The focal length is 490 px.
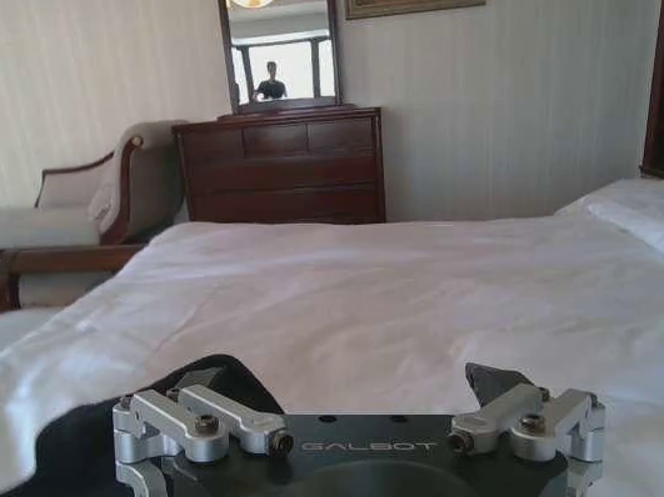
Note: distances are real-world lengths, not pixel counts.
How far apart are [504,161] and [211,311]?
266.6cm

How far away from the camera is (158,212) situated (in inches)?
116.25

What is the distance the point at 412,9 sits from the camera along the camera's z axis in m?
2.835

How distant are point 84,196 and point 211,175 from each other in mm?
1054

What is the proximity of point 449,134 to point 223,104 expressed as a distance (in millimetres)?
1426

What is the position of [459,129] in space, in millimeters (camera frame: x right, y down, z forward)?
(777, -728, 3005)

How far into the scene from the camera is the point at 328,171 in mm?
2694

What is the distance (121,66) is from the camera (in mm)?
3107

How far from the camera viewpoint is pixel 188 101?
312.4cm

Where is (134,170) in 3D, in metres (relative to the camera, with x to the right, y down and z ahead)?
(-1.045, -0.413, 2.583)

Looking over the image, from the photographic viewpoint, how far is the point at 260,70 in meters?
3.000

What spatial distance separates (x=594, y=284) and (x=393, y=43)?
2497 millimetres

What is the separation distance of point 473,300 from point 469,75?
252.2cm

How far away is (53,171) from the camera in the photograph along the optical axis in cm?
329.0

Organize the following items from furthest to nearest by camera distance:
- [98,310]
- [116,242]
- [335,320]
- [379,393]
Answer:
[116,242] > [98,310] > [335,320] > [379,393]

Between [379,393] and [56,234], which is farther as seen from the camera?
[56,234]

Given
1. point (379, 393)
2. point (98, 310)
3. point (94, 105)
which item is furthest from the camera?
point (94, 105)

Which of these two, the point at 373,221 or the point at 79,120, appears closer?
the point at 373,221

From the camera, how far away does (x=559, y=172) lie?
300.8cm

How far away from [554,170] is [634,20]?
89.0cm

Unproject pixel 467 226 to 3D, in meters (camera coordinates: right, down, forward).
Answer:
(0.329, -0.053, 1.200)

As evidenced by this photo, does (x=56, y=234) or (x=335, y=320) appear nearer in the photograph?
(x=335, y=320)

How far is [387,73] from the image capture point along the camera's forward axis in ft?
9.702
